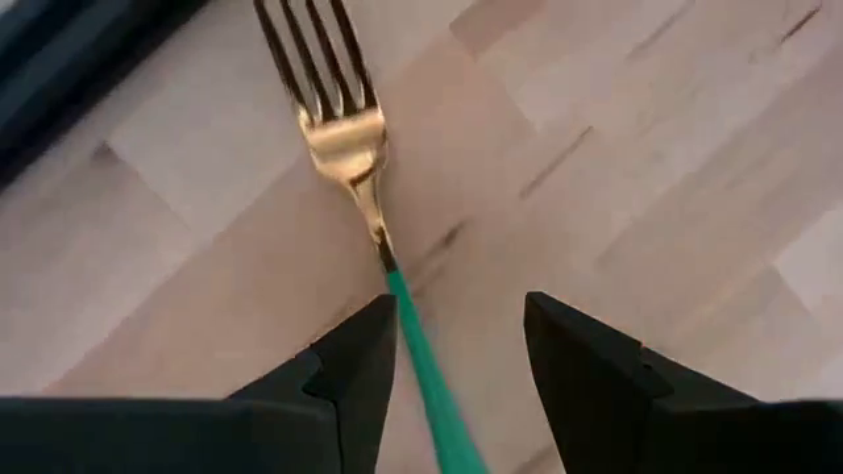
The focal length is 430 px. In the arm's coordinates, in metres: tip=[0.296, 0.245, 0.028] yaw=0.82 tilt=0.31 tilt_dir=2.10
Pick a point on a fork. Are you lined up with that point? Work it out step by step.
Fork: pixel (345, 138)
Going straight down, the gripper lands at: (448, 294)
Gap right in the picture ≈ -0.032 m
Gap up in the picture ≈ 0.049 m
Picture right, in the arm's axes = (cos(yaw), sin(yaw)) = (cos(0.82), sin(0.82)) = (0.682, 0.731)
Picture up, in the arm's axes = (-sin(yaw), cos(yaw)) = (-0.731, 0.682)
Move = gap right · picture right + gap up · picture up = -0.032 · (0.682, 0.731) + 0.049 · (-0.731, 0.682) = (-0.058, 0.010) m
Goal = tip + move = (0.296, 0.245) + (-0.058, 0.010) = (0.238, 0.255) m
Distance to move = √((-0.058)² + 0.010²) = 0.059 m
Lined up (within 0.02 m)? 0.059 ≥ 0.02, so no
